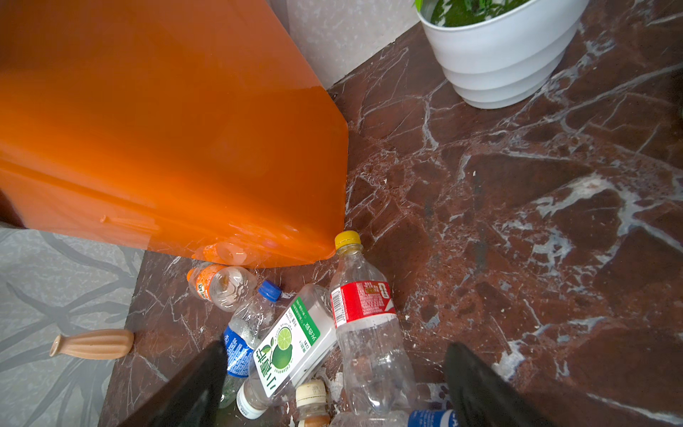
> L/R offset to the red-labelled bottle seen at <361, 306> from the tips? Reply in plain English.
Probably 2.9 centimetres to the right.
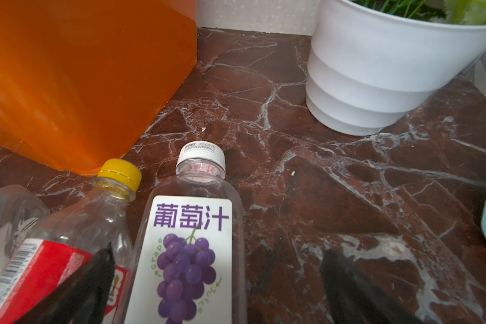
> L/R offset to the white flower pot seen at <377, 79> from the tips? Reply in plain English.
Probably 13.0 centimetres to the right.
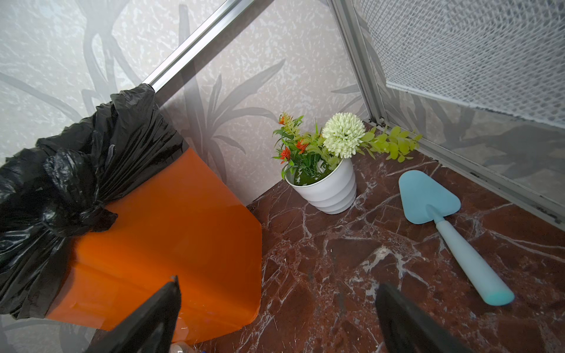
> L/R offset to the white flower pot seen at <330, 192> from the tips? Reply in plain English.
Probably 10.3 centimetres to the right.
